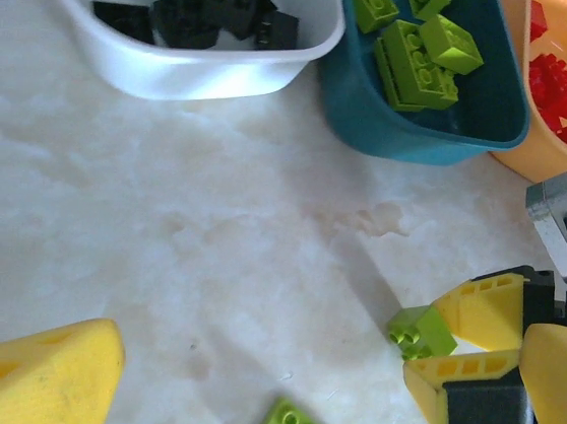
The direction the lime green lego at (450, 46) must move sideways to be horizontally centred in the image is left.
The gripper backs away from the lime green brick at (425, 84) by moving to the left.
